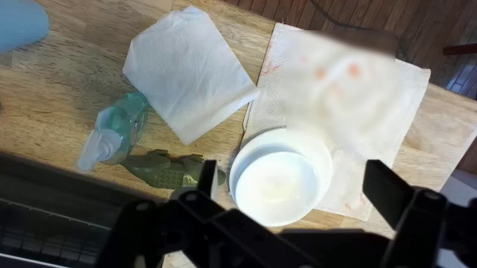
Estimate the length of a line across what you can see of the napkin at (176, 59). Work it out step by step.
Real size ≈ 16.4 cm
Edge pixels: (152, 25), (220, 121)
Apparent size = √((220 - 152)² + (121 - 25)²) = 118 px
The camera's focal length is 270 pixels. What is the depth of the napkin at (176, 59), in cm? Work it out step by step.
Depth = focal length × real size / apparent size = 270 × 16.4 / 118 = 37.5 cm
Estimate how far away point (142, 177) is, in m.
0.395
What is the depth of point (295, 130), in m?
0.428
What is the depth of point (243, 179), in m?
0.417
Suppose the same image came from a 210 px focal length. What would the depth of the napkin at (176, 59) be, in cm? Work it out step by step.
Depth = focal length × real size / apparent size = 210 × 16.4 / 118 = 29.2 cm
